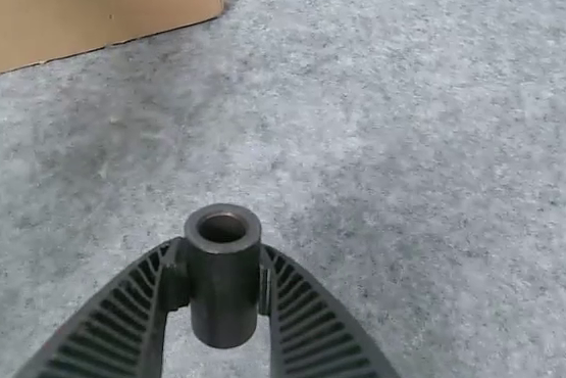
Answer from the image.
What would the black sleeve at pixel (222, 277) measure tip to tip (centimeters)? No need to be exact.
4
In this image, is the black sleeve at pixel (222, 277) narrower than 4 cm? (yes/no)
Yes.
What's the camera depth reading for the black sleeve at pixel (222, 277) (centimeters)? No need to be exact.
11
